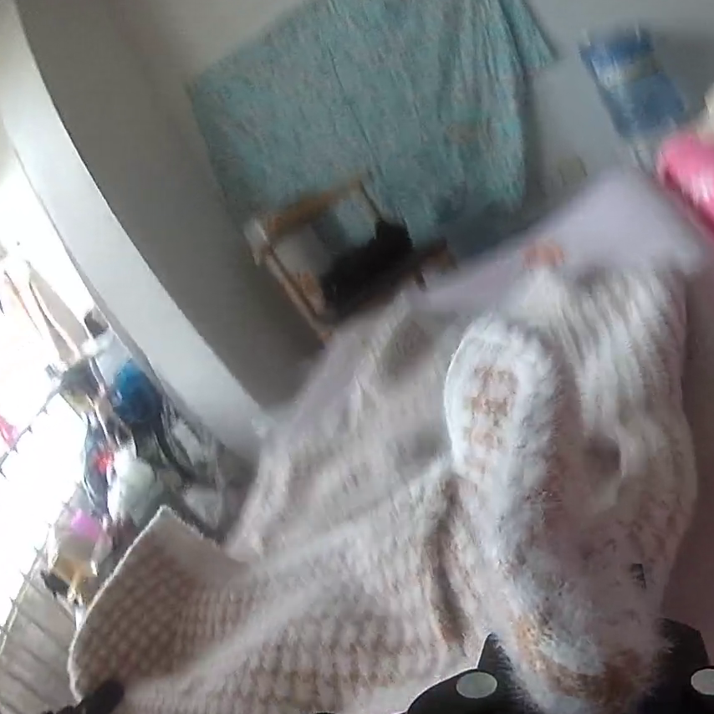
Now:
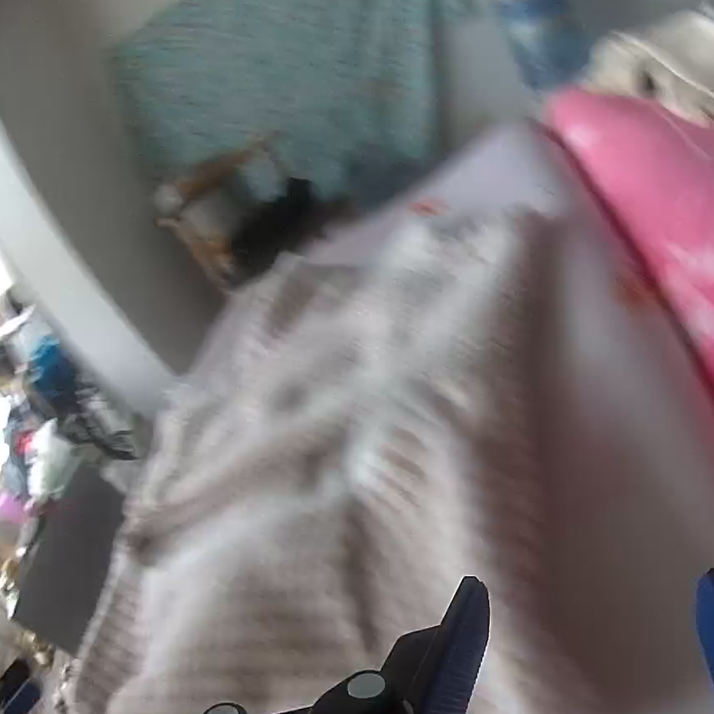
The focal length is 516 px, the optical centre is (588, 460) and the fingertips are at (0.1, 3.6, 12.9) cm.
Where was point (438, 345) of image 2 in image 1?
[585, 401]
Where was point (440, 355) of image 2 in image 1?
[588, 412]
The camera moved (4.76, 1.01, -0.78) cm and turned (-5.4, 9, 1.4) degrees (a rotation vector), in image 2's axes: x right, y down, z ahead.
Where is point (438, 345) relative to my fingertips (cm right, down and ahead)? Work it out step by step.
Same point in image 1: (585, 401)
Lens distortion: too large to triangulate
Depth ≈ 30.4 cm
Right of the camera ≈ -9.3 cm
Down from the camera ≈ -7.1 cm
Offset = (right, down, depth) − fingertips = (-9.3, -7.1, 30.4) − (0.1, 3.6, 12.9) = (-9.4, -10.7, 17.5) cm
Would closing now pinch that exact spot? no
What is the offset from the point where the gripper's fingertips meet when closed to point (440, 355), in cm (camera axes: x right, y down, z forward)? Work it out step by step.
Same point in image 1: (588, 412)
Lens distortion: too large to triangulate
Depth ≈ 29.7 cm
Right of the camera ≈ -8.9 cm
Down from the camera ≈ -6.3 cm
Offset = (right, down, depth) − fingertips = (-8.9, -6.3, 29.7) − (0.1, 3.6, 12.9) = (-9.0, -9.9, 16.8) cm
Would closing now pinch that exact spot? no
